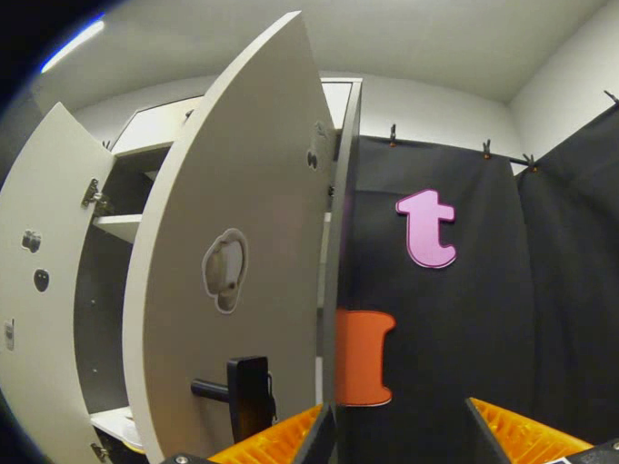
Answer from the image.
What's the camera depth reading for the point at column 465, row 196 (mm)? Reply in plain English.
That's 875 millimetres.
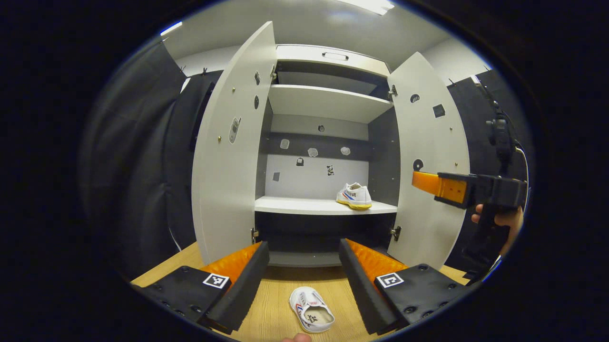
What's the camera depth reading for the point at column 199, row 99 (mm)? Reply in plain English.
That's 768 millimetres.
